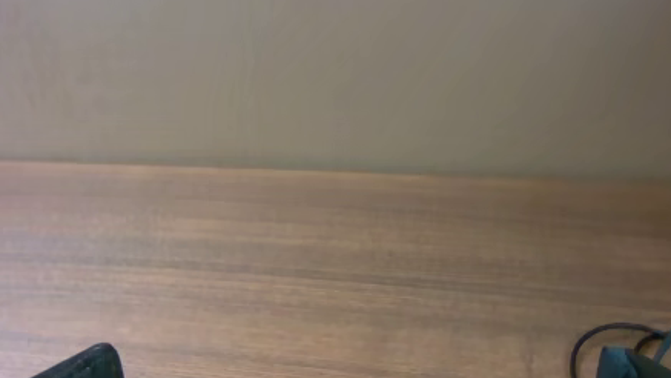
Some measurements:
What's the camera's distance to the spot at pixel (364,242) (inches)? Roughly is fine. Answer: Approximately 19 inches
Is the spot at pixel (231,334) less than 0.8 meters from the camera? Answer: Yep
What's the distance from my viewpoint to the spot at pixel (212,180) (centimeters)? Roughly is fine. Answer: Approximately 63 centimeters
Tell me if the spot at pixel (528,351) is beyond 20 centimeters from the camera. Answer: Yep
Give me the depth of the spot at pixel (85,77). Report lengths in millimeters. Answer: Approximately 663 millimeters
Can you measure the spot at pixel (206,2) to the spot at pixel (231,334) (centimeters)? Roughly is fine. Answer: Approximately 40 centimeters
